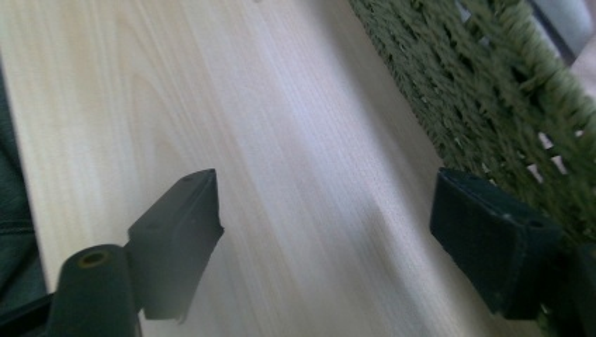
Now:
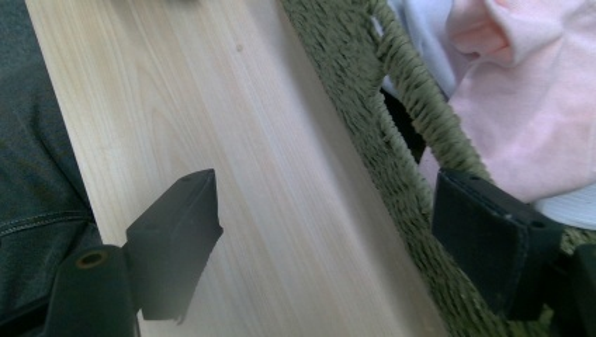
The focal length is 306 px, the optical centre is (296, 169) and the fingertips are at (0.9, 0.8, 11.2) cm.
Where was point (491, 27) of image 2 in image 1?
out of view
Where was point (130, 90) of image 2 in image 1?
[104, 49]
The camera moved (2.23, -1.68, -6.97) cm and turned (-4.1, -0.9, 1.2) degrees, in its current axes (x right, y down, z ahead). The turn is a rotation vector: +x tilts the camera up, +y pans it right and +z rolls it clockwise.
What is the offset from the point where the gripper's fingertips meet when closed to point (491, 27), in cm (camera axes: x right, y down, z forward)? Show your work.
Same point in image 1: out of view, so can't triangulate
Depth ≈ 15.7 cm
Right of the camera = (x − centre x) × depth ÷ focal length = (491 − 296) × 15.7 ÷ 306 = 10.0 cm
Down from the camera = (y − centre y) × depth ÷ focal length = (27 − 169) × 15.7 ÷ 306 = -7.3 cm
Offset = (right, down, depth) − fingertips = (10.0, -7.3, 15.7) − (0.9, 0.8, 11.2) = (9.1, -8.1, 4.5) cm
Between the fingers? no
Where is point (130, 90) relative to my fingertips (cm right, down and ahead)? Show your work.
Same point in image 1: (104, 49)
Lens distortion: small
With the camera's turn undone = (104, 49) rotated by (4.1, 0.9, -1.2) degrees = (102, 28)
Disparity in y = 28 − 90 = -62 px
Pixels from centre = 28 − 169 = -141 px
Depth = (focal length × move down − pixels from centre × move ahead) ÷ disparity = (306 × (-1.68) − (-141) × (-6.97)) ÷ (-62) = (-514.08 − 982.77) ÷ (-62) = -1496.85 ÷ (-62) = 24.1 cm
Right of the camera ≈ -13.2 cm
Down from the camera ≈ -6.3 cm
Offset = (right, down, depth) − fingertips = (-13.2, -6.3, 24.1) − (0.9, 0.8, 11.2) = (-14.1, -7.1, 12.9) cm
Between the fingers? no
